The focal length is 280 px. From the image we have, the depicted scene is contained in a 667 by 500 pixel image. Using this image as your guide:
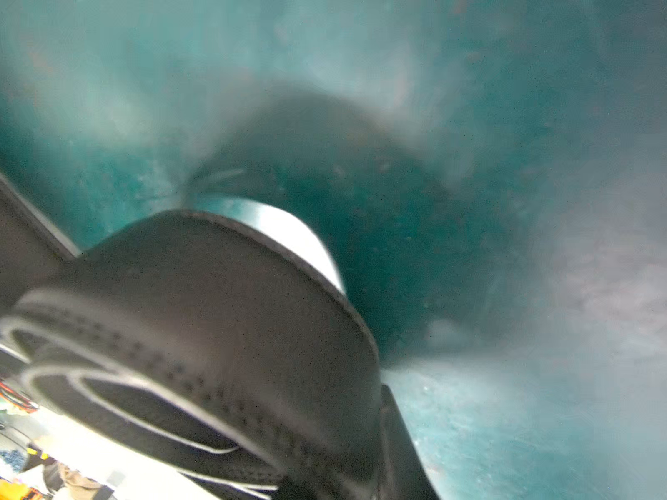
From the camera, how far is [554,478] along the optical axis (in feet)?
0.342

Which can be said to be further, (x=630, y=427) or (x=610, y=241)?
(x=630, y=427)

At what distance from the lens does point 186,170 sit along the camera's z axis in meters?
0.092

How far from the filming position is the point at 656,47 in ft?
0.138

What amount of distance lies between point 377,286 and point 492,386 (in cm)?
5.0

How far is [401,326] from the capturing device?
0.303ft

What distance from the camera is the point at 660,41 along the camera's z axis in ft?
0.136

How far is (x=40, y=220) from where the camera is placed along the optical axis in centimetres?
14.0

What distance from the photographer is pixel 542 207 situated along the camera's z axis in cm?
5.9

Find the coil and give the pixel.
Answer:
(199, 329)

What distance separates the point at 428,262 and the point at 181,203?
0.085 meters

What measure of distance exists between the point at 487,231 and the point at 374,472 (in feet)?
0.196

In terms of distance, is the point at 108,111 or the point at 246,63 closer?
the point at 246,63

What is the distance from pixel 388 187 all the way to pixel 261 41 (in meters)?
0.043

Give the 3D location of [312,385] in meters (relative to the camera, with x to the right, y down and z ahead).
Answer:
(-0.004, 0.028, 0.062)

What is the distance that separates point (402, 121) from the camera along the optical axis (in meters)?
0.061

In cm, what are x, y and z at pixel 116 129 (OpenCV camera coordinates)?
(-7.1, -3.7, 9.4)
